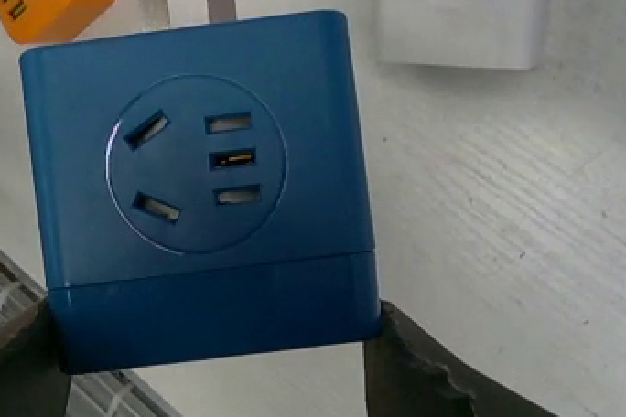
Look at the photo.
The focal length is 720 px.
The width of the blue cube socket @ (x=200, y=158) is 0.057 metres.
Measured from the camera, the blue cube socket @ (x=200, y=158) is 0.123 metres away.
